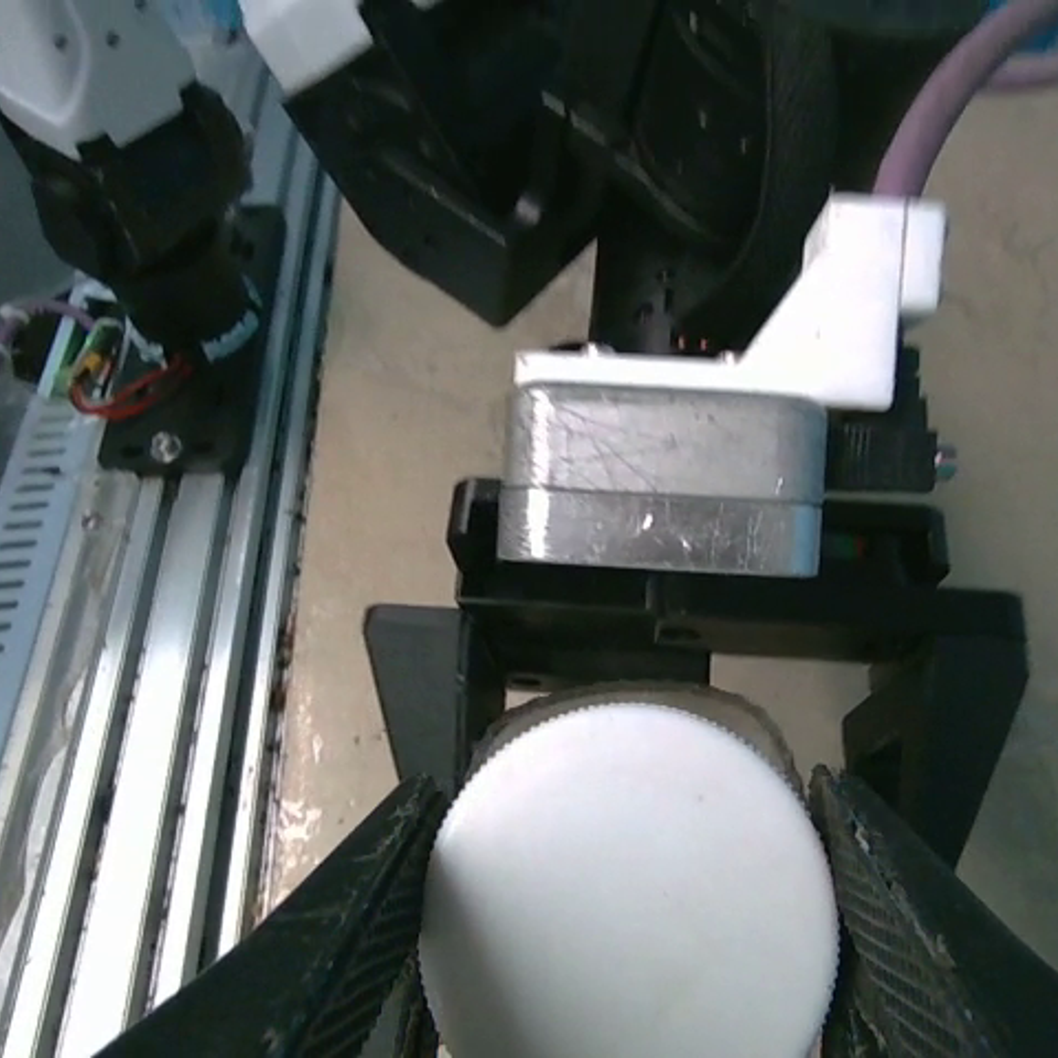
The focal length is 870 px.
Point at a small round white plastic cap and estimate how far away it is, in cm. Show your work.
Position in the image: (631, 898)
Opposite edges: (428, 880), (829, 880)
Size in pixels = 829 - 428 = 401 px
True size: about 3.7 cm
Distance from the camera = focal length * true size / size in pixels = 870 * 3.7 / 401 = 8.0 cm
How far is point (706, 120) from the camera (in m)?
0.168
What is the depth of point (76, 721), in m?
0.366
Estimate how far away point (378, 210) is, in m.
0.230
